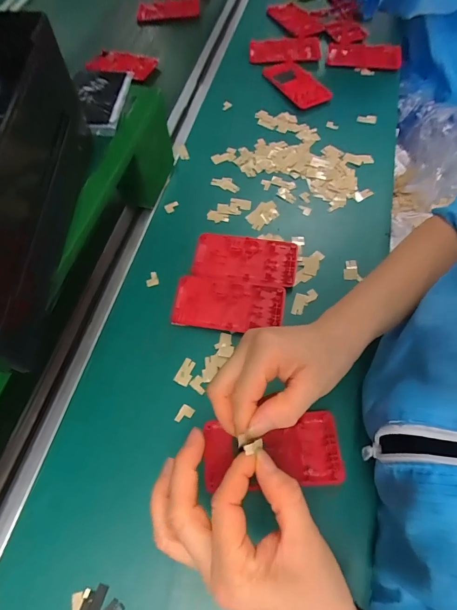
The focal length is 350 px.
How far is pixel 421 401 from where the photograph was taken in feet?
0.787

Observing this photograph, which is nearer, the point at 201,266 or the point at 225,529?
the point at 225,529

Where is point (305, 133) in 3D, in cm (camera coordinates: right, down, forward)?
(11.5, -25.9, 52.8)

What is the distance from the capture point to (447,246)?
0.983ft

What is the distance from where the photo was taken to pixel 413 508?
224 mm

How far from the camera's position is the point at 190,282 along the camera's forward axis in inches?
16.19

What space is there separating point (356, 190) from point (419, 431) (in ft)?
1.154

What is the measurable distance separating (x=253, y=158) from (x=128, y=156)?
200 mm

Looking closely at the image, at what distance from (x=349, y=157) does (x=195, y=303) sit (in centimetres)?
31.1

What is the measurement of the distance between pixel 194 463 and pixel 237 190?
0.371m

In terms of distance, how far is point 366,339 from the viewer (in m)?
0.263

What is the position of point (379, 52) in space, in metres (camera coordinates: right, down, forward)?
(0.256, -0.429, 0.594)

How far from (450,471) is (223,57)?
0.679 meters

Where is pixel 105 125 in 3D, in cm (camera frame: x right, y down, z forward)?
(-13.3, -19.5, 38.0)

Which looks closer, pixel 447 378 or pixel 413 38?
pixel 447 378

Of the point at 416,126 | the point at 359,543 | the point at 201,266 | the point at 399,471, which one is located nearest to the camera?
the point at 399,471

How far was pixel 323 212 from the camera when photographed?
18.16 inches

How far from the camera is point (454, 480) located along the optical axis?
0.652ft

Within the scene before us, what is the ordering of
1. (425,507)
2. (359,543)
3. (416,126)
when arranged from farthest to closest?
(416,126), (359,543), (425,507)

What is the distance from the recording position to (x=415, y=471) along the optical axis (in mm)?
224

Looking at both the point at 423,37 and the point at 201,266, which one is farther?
the point at 423,37

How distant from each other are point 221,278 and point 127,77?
0.874 feet

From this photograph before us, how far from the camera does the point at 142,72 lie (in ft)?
2.136
